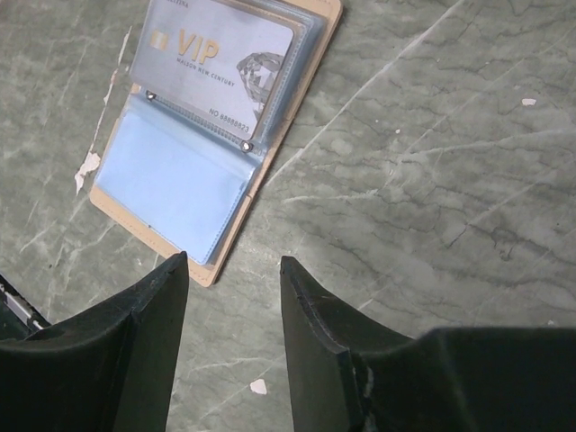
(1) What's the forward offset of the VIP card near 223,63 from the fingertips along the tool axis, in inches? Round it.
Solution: 4
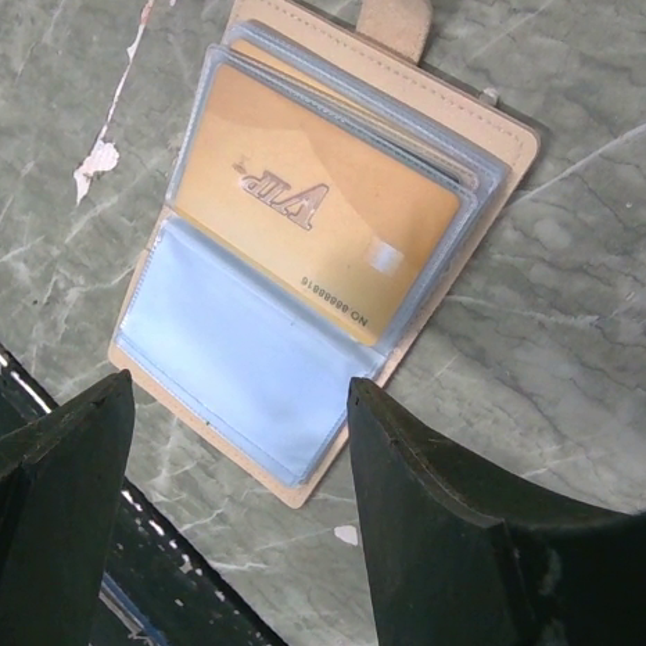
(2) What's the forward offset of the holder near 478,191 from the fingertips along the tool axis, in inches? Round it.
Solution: 2
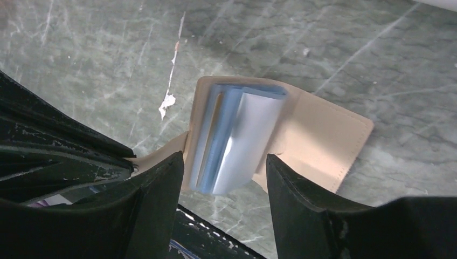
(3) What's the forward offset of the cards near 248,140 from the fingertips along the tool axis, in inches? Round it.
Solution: 1
